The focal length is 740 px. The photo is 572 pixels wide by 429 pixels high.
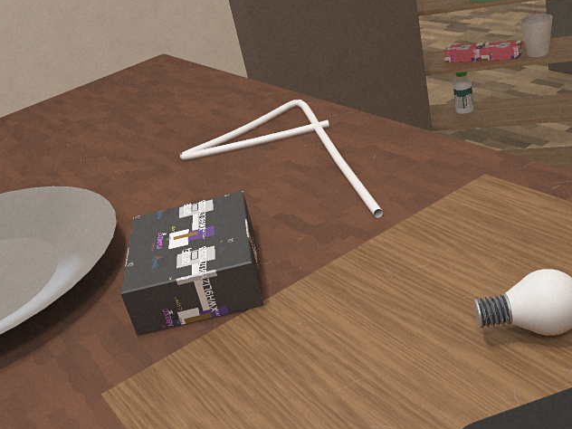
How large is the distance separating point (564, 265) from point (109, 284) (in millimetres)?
261

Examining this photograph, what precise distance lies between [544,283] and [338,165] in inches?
8.75

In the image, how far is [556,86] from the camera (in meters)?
2.521

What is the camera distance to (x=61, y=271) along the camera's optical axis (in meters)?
0.465

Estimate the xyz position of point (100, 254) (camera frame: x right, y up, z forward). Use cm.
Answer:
(-11.2, -2.4, 44.1)

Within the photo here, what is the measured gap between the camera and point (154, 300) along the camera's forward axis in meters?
0.387

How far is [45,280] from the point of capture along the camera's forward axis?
0.464 m

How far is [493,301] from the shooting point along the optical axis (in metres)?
0.328

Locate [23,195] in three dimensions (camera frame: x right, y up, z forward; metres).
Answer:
(-0.198, 0.014, 0.553)

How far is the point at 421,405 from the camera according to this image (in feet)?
1.018

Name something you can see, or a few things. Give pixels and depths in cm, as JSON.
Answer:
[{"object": "bulb", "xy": [535, 304], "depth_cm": 31.7}, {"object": "box", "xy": [191, 264], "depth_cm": 39.2}]

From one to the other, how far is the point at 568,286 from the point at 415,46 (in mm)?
1562

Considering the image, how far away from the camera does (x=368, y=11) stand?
169.2 cm

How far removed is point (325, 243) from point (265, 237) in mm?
42

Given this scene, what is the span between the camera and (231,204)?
0.444 m
